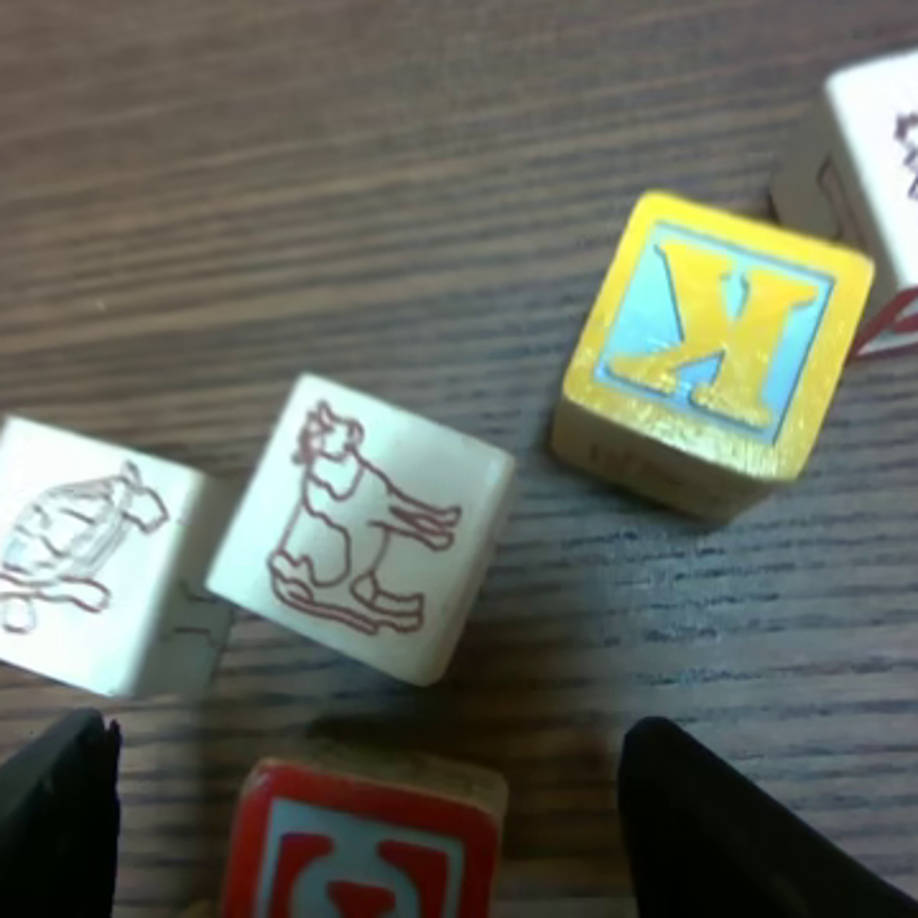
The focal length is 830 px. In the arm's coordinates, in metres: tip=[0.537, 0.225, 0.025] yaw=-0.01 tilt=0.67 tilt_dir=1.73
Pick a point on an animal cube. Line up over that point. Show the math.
Animal cube: at (358, 531)
Going straight down, the gripper lands at: (391, 758)
Gap right in the image ≈ -0.004 m
Gap up in the image ≈ 0.026 m
Image right, in the arm's axes = (cos(yaw), sin(yaw)) = (cos(-0.01), sin(-0.01)) = (1.000, -0.010)
Image up, in the arm's axes = (-sin(yaw), cos(yaw)) = (0.010, 1.000)
Move = gap right · image right + gap up · image up = -0.004 · (1.000, -0.010) + 0.026 · (0.010, 1.000) = (-0.004, 0.026) m
Target = tip + move = (0.537, 0.225) + (-0.004, 0.026) = (0.533, 0.251) m
Length of the move = √((-0.004)² + 0.026²) = 0.026 m
Lined up to begin with (within 0.02 m)? 0.026 ≥ 0.02, so no
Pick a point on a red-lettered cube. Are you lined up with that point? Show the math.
Red-lettered cube: at (358, 855)
Going straight down, the gripper lands at: (391, 758)
Gap right in the image ≈ -0.004 m
Gap up in the image ≈ -0.010 m
Image right, in the arm's axes = (cos(yaw), sin(yaw)) = (cos(-0.01), sin(-0.01)) = (1.000, -0.010)
Image up, in the arm's axes = (-sin(yaw), cos(yaw)) = (0.010, 1.000)
Move = gap right · image right + gap up · image up = -0.004 · (1.000, -0.010) + (-0.010) · (0.010, 1.000) = (-0.004, -0.010) m
Target = tip + move = (0.537, 0.225) + (-0.004, -0.010) = (0.533, 0.215) m
Length of the move = √((-0.004)² + (-0.010)²) = 0.011 m
Lined up (within 0.02 m)? 0.011 < 0.02, so yes
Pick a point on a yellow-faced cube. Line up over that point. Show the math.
Yellow-faced cube: at (715, 337)
Going straight down, the gripper lands at: (391, 758)
Gap right in the image ≈ 0.039 m
Gap up in the image ≈ 0.048 m
Image right, in the arm's axes = (cos(yaw), sin(yaw)) = (cos(-0.01), sin(-0.01)) = (1.000, -0.010)
Image up, in the arm's axes = (-sin(yaw), cos(yaw)) = (0.010, 1.000)
Move = gap right · image right + gap up · image up = 0.039 · (1.000, -0.010) + 0.048 · (0.010, 1.000) = (0.039, 0.048) m
Target = tip + move = (0.537, 0.225) + (0.039, 0.048) = (0.576, 0.273) m
Length of the move = √(0.039² + 0.048²) = 0.062 m
Lined up to begin with (within 0.02 m)? 0.062 ≥ 0.02, so no
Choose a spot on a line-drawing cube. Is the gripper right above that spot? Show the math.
Line-drawing cube: at (70, 554)
Going straight down, the gripper lands at: (391, 758)
Gap right in the image ≈ -0.041 m
Gap up in the image ≈ 0.024 m
Image right, in the arm's axes = (cos(yaw), sin(yaw)) = (cos(-0.01), sin(-0.01)) = (1.000, -0.010)
Image up, in the arm's axes = (-sin(yaw), cos(yaw)) = (0.010, 1.000)
Move = gap right · image right + gap up · image up = -0.041 · (1.000, -0.010) + 0.024 · (0.010, 1.000) = (-0.041, 0.024) m
Target = tip + move = (0.537, 0.225) + (-0.041, 0.024) = (0.496, 0.249) m
Length of the move = √((-0.041)² + 0.024²) = 0.048 m
Lined up (within 0.02 m)? 0.048 ≥ 0.02, so no
